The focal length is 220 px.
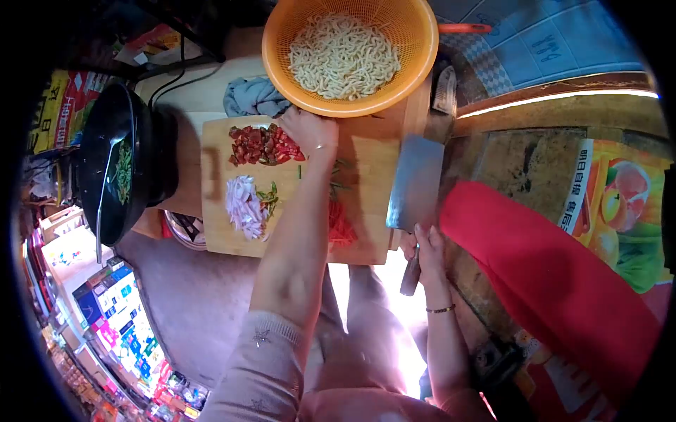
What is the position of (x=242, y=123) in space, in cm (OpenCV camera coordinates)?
(-22.8, -20.5, 38.6)

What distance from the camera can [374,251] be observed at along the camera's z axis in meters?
0.47

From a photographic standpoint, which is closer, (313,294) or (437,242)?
(313,294)

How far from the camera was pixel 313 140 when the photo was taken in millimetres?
338

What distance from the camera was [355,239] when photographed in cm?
46.0

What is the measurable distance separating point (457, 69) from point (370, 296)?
733 millimetres

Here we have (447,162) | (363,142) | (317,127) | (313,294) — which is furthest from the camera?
(447,162)

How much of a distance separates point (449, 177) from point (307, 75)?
0.55m

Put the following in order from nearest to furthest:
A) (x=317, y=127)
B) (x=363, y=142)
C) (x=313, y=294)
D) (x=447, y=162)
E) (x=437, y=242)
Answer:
(x=313, y=294) < (x=317, y=127) < (x=437, y=242) < (x=363, y=142) < (x=447, y=162)

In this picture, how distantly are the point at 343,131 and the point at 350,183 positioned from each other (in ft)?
0.35

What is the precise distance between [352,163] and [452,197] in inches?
8.23

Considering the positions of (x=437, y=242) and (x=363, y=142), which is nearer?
(x=437, y=242)

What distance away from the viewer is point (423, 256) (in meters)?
0.36

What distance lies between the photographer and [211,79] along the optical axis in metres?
0.38

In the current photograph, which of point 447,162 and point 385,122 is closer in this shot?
point 385,122

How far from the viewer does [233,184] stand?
0.41 metres

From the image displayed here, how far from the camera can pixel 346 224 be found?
0.45 m

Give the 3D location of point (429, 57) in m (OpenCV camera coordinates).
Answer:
(0.117, -0.240, 0.237)

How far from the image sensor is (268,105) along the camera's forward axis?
365 millimetres

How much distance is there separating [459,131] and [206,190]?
790 mm

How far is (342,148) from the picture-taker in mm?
418

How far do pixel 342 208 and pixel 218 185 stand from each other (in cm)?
28.6

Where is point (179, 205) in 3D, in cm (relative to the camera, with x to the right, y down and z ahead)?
(-45.8, -3.8, 45.0)
